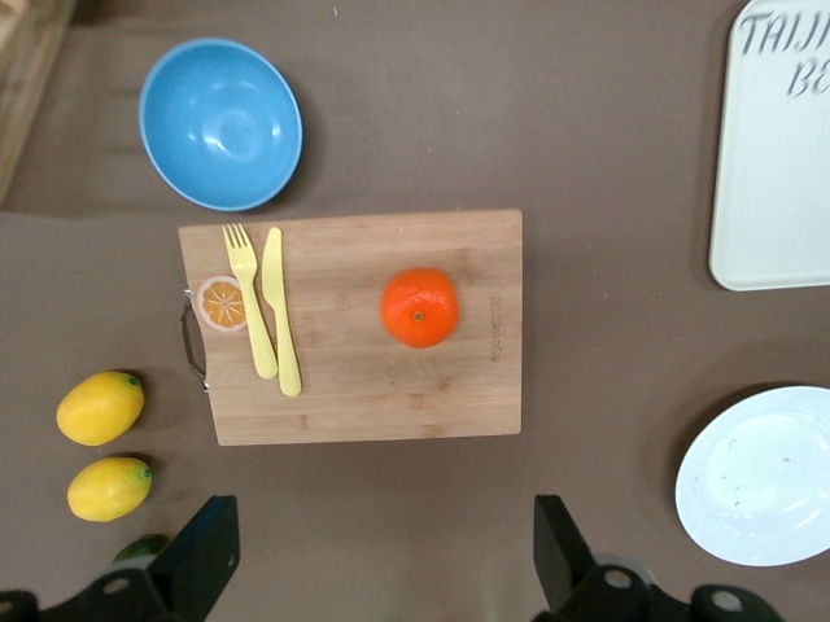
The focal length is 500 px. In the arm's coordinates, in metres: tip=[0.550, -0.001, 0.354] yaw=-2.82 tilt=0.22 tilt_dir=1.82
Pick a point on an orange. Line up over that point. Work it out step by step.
Orange: pixel (419, 303)
Spot straight below the gripper: (412, 285)
Offset right in the picture ≈ 0.007 m
Offset up in the picture ≈ -0.015 m
Picture right, in the arm's axes = (cos(yaw), sin(yaw)) = (cos(-2.82), sin(-2.82)) = (-0.949, -0.316)
Picture up, in the arm's axes = (-sin(yaw), cos(yaw)) = (0.316, -0.949)
Move = offset right × picture right + offset up × picture up = 0.007 × (-0.949, -0.316) + (-0.015) × (0.316, -0.949) = (-0.011, 0.012) m
New position = tip + move = (0.550, -0.001) + (-0.011, 0.012) = (0.539, 0.011) m
Distance to move = √((-0.011)² + 0.012²) = 0.016 m
Lined up already (within 0.02 m)? 0.016 < 0.02, so yes
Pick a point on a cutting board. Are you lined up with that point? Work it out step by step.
Cutting board: pixel (372, 388)
Spot straight below the gripper: (412, 285)
Offset right in the picture ≈ -0.046 m
Offset up in the picture ≈ -0.122 m
Picture right, in the arm's axes = (cos(yaw), sin(yaw)) = (cos(-2.82), sin(-2.82)) = (-0.949, -0.316)
Picture up, in the arm's axes = (-sin(yaw), cos(yaw)) = (0.316, -0.949)
Move = offset right × picture right + offset up × picture up = -0.046 × (-0.949, -0.316) + (-0.122) × (0.316, -0.949) = (0.005, 0.130) m
New position = tip + move = (0.550, -0.001) + (0.005, 0.130) = (0.555, 0.129) m
Distance to move = √(0.005² + 0.130²) = 0.130 m
Lined up (within 0.02 m)? 0.130 ≥ 0.02, so no
